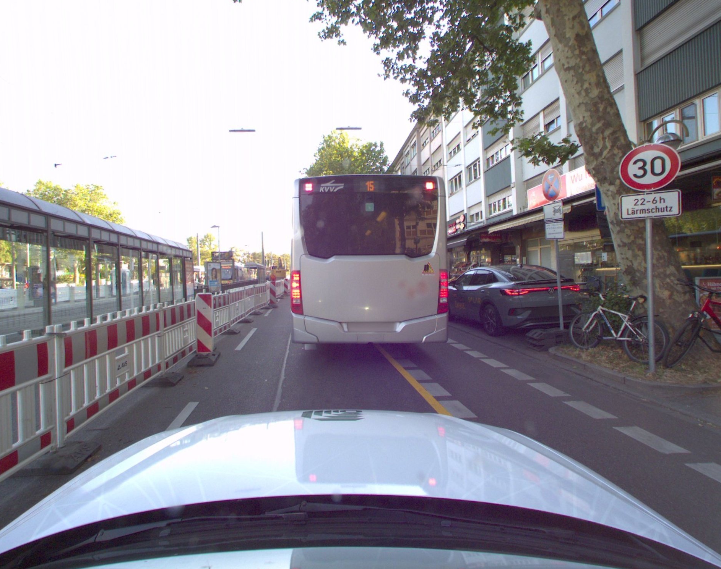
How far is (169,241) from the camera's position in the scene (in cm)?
1365

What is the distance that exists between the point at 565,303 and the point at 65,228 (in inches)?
402

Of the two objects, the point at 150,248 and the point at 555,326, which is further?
the point at 150,248

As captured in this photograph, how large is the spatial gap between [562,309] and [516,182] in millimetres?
12949

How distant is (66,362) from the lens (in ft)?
9.67

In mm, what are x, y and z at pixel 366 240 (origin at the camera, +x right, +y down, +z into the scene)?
(66, -696, 5801)

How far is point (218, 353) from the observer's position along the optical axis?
6.44 meters

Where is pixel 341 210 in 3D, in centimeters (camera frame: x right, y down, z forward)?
(-31, -116, 579)

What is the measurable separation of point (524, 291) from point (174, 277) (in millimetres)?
11432

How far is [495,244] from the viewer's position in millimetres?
22561

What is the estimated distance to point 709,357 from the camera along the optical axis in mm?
5568

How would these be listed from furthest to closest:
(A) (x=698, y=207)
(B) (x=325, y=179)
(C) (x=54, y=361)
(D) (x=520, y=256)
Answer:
1. (D) (x=520, y=256)
2. (A) (x=698, y=207)
3. (B) (x=325, y=179)
4. (C) (x=54, y=361)

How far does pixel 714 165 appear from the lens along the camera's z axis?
8281 mm

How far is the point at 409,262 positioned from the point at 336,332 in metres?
1.58

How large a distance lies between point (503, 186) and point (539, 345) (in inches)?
607

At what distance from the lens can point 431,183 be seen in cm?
595

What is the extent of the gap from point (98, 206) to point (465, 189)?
54554 millimetres

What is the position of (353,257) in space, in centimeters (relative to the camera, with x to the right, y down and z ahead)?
(-13, -42, 581)

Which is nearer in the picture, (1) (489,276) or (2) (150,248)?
(1) (489,276)

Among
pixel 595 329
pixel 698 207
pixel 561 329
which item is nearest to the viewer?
pixel 595 329

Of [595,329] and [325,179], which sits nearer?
[325,179]

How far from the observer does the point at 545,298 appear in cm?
808

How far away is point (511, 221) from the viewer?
1622 cm
